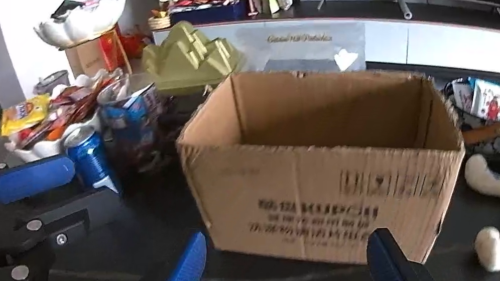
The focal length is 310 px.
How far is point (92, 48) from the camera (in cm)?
195.3
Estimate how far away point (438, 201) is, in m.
0.229
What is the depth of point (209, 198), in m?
0.281
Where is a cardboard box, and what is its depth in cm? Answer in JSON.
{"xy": [296, 164], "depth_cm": 23.5}
